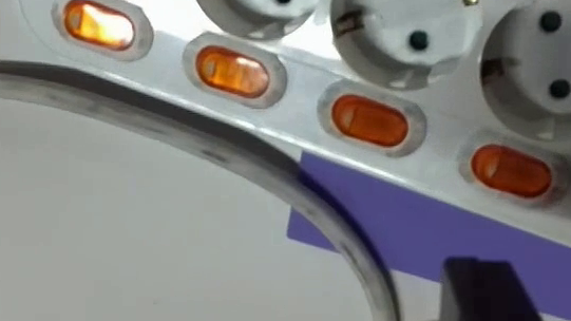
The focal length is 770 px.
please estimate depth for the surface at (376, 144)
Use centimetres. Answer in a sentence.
In this image, the depth of the surface at (376, 144) is roughly 22.0 centimetres.
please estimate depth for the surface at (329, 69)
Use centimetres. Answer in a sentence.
In this image, the depth of the surface at (329, 69) is roughly 21.5 centimetres.
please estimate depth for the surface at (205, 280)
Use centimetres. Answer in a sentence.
In this image, the depth of the surface at (205, 280) is roughly 29.8 centimetres.
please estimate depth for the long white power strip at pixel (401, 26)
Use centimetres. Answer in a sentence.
In this image, the depth of the long white power strip at pixel (401, 26) is roughly 22.2 centimetres.
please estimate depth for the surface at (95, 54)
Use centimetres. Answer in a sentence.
In this image, the depth of the surface at (95, 54) is roughly 23.8 centimetres.
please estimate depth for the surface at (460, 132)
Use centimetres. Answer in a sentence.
In this image, the depth of the surface at (460, 132) is roughly 21.2 centimetres.
